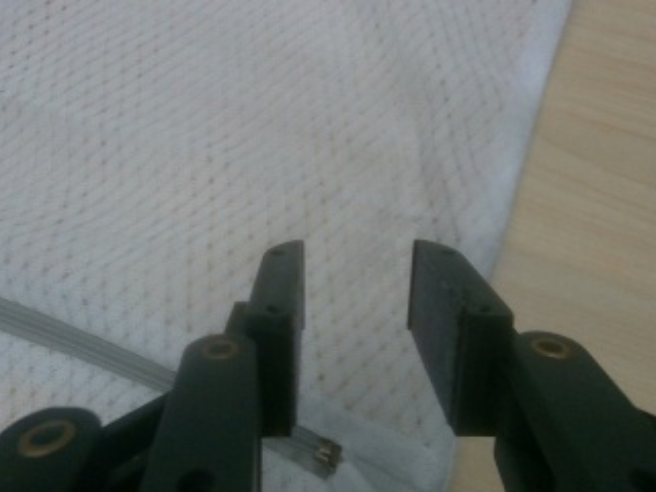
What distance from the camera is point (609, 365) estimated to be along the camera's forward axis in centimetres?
14.1

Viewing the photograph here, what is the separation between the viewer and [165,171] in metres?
0.164

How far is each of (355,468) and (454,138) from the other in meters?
0.119

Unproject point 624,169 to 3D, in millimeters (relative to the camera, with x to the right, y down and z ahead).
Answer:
(108, -28, 165)

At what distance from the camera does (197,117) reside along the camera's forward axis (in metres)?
0.172

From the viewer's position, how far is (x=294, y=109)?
0.564 feet

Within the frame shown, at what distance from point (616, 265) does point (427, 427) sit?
0.084 m

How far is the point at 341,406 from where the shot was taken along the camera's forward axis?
13.8 centimetres

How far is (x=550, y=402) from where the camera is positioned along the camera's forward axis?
0.058 meters

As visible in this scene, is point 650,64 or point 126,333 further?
point 650,64

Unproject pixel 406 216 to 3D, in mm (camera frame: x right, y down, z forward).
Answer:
(28, -11, 159)

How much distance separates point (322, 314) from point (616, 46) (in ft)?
0.538

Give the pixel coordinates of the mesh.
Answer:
(140, 132)

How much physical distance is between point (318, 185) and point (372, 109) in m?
0.038

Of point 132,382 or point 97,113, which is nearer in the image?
point 132,382

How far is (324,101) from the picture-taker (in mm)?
173

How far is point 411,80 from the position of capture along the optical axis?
0.176 metres
